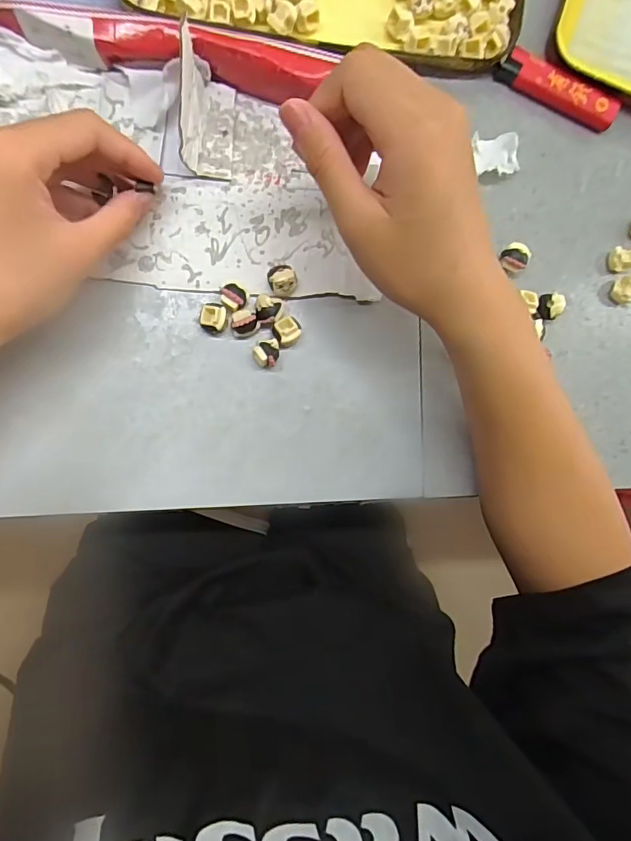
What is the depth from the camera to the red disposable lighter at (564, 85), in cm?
29.9
